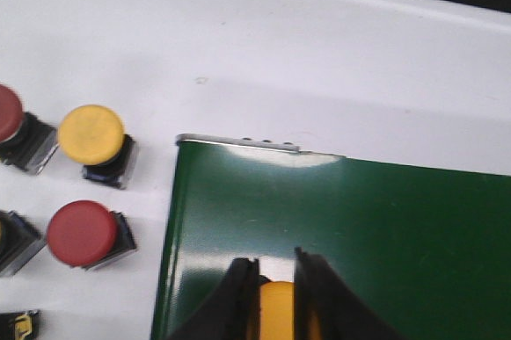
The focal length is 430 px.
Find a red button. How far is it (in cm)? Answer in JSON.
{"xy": [83, 228], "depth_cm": 24.9}
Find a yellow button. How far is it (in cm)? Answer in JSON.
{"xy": [92, 130], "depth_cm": 26.2}
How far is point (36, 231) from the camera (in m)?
0.304
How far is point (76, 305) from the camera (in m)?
0.309
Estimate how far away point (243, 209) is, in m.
0.270
